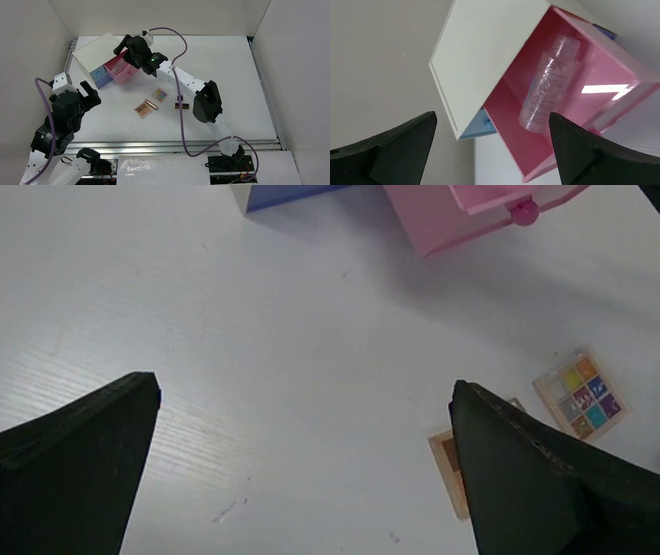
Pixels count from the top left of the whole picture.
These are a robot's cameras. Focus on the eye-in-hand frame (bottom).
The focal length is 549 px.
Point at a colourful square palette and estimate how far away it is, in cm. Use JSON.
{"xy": [579, 395], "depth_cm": 48.3}
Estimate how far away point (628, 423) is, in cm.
48.9
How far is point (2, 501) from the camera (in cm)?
8.0
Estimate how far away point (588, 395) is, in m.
0.485
